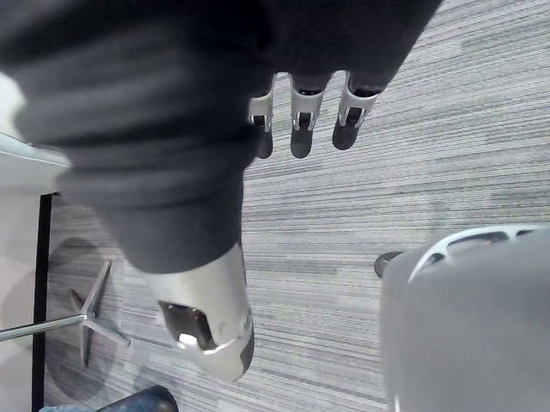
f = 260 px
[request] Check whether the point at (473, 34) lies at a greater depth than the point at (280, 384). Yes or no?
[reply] no
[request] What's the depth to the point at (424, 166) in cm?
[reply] 48.6 cm
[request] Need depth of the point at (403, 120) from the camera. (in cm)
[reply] 51.3 cm
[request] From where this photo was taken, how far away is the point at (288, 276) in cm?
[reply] 59.6 cm
